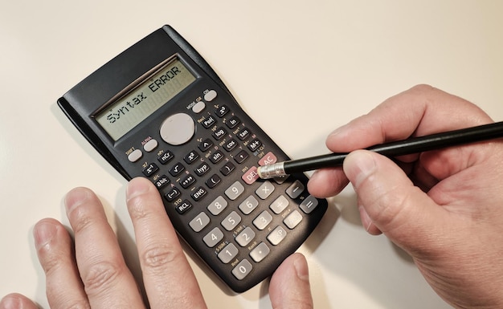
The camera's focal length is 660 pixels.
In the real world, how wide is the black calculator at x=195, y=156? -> 66 mm.
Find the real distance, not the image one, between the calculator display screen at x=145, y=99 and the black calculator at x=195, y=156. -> 47 mm.
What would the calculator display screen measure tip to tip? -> 61 mm.
